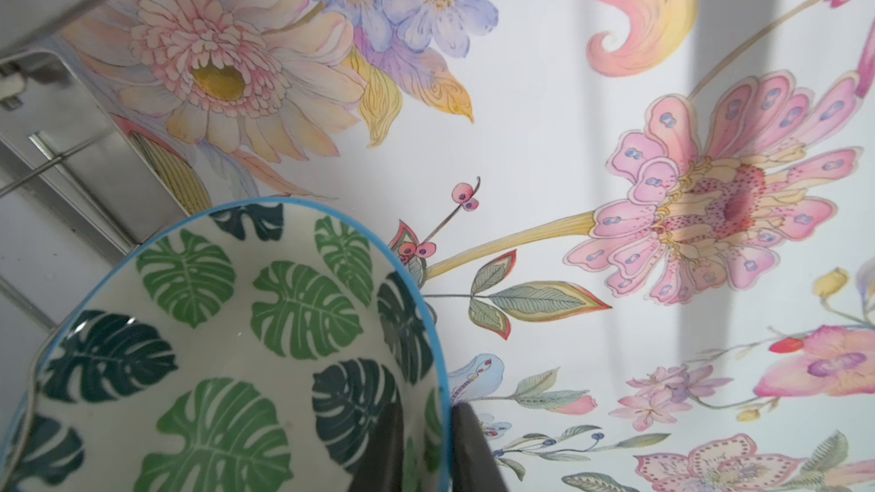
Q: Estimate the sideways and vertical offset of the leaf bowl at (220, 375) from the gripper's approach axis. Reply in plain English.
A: In the gripper's frame, pointing the fingers straight at the leaf bowl at (220, 375) calls for a shift of 6.9 centimeters left and 2.0 centimeters down.
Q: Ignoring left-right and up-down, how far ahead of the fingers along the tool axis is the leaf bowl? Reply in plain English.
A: The leaf bowl lies ahead of the gripper tips, along the gripper axis, by 3.2 centimeters.
